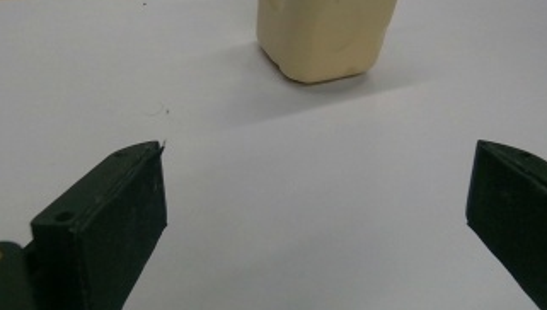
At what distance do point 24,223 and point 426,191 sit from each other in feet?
0.692

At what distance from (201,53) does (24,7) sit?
6.72 inches

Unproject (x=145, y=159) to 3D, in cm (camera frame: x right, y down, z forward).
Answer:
(-2.9, 0.1, 8.6)

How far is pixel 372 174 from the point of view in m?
0.220

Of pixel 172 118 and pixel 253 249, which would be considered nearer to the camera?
pixel 253 249

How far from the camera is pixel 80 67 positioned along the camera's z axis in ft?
0.880

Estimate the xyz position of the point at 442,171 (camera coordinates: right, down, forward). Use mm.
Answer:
(104, 10, 227)

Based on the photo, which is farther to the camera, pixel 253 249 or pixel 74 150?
pixel 74 150

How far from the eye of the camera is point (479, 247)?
190 millimetres

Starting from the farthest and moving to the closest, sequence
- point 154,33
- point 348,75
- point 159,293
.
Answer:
point 154,33
point 348,75
point 159,293

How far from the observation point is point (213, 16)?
13.42 inches

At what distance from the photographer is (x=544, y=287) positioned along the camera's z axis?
0.243 ft

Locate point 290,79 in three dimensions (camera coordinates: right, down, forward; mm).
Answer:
(13, -58, 281)

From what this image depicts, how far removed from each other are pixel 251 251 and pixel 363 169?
87 mm

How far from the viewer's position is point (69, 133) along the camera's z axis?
0.725 feet

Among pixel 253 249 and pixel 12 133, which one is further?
pixel 12 133

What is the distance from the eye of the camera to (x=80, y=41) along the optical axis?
29.2cm

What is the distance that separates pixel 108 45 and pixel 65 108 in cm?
7.9

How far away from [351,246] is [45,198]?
0.513ft

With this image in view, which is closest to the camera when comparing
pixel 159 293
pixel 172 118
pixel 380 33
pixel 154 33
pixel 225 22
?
pixel 159 293

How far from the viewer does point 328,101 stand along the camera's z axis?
10.47 inches

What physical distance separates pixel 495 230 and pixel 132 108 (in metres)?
0.218

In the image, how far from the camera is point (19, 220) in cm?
17.9
